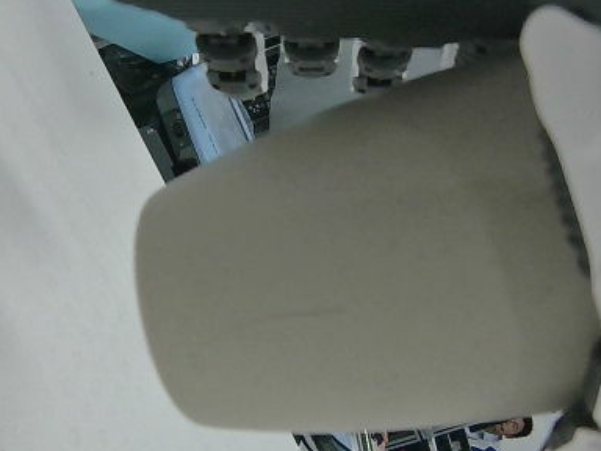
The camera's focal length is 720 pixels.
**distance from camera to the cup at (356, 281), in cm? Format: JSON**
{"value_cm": 10.9}

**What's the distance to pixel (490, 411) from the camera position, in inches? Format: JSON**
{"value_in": 4.4}

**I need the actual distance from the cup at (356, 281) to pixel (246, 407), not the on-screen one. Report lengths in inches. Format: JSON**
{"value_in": 1.3}

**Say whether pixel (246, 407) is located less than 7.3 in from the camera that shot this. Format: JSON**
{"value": true}

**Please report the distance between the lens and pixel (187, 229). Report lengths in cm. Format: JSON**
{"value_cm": 12.7}

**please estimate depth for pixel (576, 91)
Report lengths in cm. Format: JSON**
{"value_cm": 7.5}

